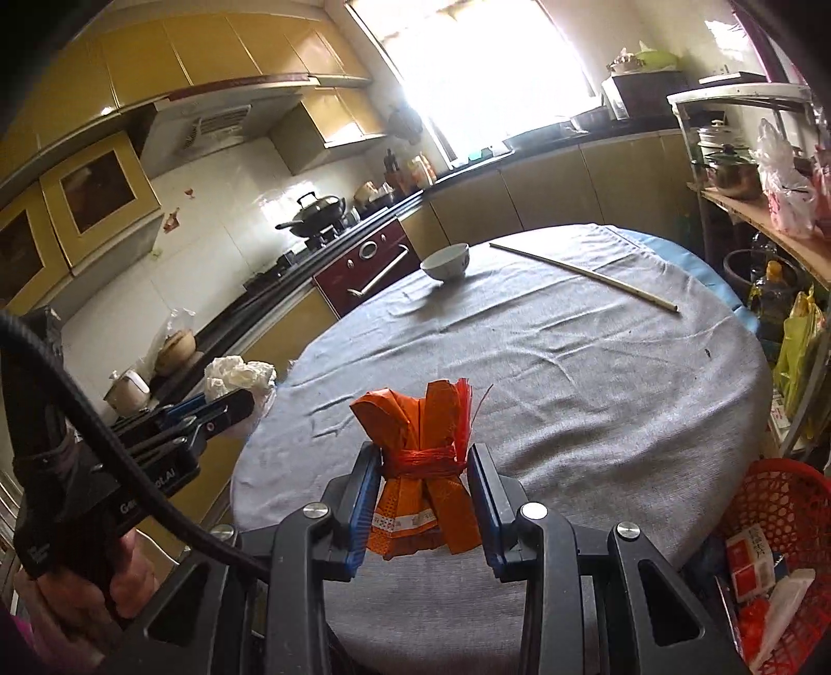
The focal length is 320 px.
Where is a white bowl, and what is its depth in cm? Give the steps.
Pixel: (448, 263)
Endpoints: (422, 270), (469, 257)
Apparent span = √((469 - 422)² + (270 - 257)²) = 49 px
Real span ≈ 10.4 cm
Depth = focal length × real span / apparent span = 320 × 10.4 / 49 = 67.9 cm
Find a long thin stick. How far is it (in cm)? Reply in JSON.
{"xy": [558, 263], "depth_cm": 51.6}
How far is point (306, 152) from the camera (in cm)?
138.0
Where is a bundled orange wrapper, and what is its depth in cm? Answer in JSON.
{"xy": [425, 507], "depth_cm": 10.9}
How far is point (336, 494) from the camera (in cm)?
9.1
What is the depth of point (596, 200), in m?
1.20
